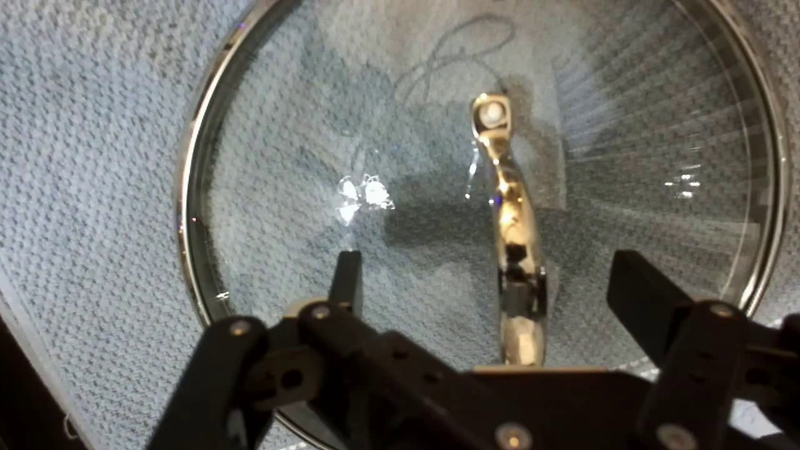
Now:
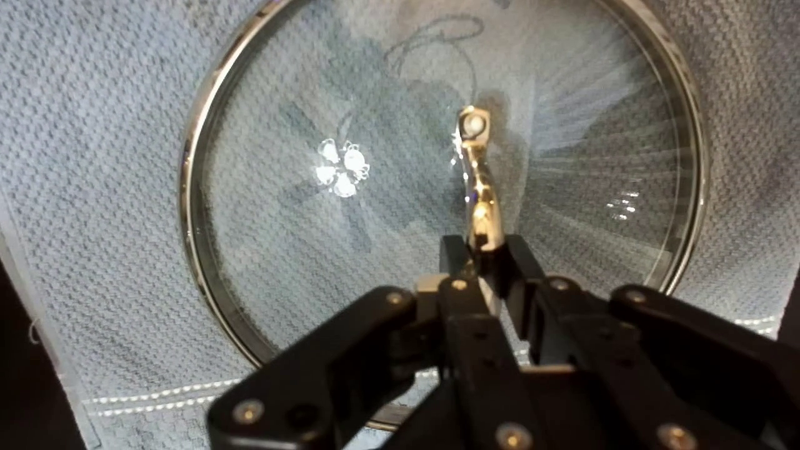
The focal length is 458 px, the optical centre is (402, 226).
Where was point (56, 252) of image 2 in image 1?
[74, 339]
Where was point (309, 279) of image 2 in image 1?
hidden
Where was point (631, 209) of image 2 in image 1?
[696, 183]
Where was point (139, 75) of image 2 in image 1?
[121, 140]
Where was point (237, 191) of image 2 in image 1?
[239, 241]
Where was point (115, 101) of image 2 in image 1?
[103, 171]
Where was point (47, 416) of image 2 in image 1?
out of view
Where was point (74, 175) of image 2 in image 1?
[77, 256]
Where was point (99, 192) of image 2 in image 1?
[104, 269]
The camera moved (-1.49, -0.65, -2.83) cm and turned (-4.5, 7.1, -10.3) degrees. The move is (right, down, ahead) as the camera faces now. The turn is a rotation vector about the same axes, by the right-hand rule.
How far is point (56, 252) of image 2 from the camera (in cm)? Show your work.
Match in image 1: (74, 339)
Lens distortion: small
Without the rotation = (74, 339) rotated by (4.5, -7.1, 10.3) degrees = (-30, 241)
Parallax in x = -30 − 56 = -86 px
Pixels from centre = -30 − 402 = -432 px
Depth = (focal length × move right − pixels from centre × move ahead) / parallax = (458 × (-1.49) − (-432) × (-2.83)) / (-86) = (-682.42 − 1222.56) / (-86) = -1904.98 / (-86) = 22.2 cm
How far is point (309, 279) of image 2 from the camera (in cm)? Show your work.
Match in image 1: hidden, so can't triangulate
Estimated depth ≈ 23.9 cm
